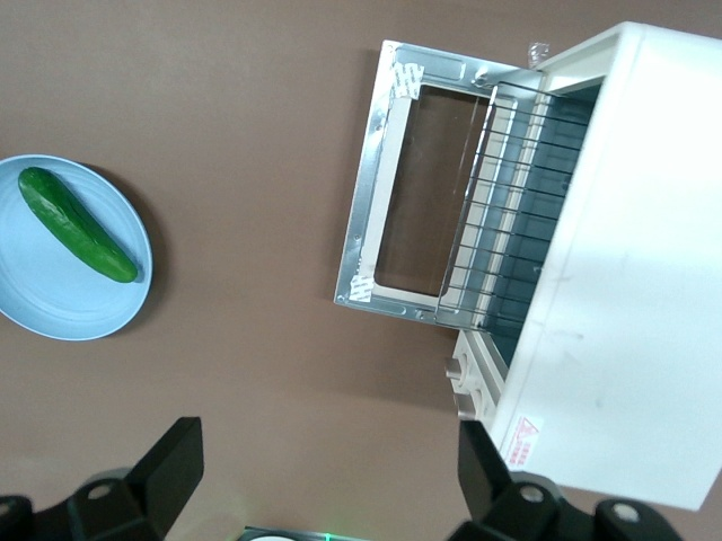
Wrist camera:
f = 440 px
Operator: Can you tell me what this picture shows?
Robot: A robot's view from above of a brown surface with a green cucumber on a light blue plate and a white toaster oven with its door open and wire rack visible, with black gripper parts at the bottom.
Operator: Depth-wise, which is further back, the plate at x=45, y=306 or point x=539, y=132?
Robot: The plate at x=45, y=306
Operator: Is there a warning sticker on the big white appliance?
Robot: Yes, there is.
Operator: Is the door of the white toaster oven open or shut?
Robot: It is open.
